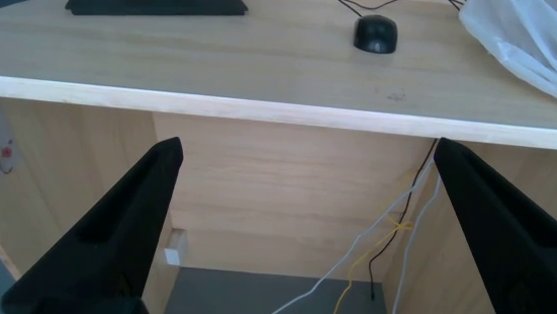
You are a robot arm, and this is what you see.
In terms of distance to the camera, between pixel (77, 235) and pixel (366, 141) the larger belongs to pixel (366, 141).
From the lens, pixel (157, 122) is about 77.9 cm away.
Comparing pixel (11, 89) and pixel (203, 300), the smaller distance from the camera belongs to pixel (11, 89).
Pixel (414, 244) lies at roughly 88.4 cm from the camera.
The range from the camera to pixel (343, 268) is 108.0 cm.
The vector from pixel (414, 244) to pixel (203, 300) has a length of 66.6 cm.
